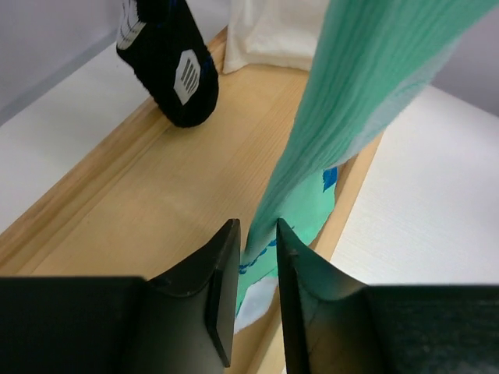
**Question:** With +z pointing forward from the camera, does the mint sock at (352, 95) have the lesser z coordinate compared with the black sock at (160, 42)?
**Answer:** yes

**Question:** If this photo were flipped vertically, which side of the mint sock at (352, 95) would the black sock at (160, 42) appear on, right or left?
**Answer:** left

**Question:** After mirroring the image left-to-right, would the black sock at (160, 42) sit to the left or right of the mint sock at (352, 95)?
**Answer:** right

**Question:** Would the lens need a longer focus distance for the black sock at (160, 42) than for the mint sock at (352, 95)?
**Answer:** yes

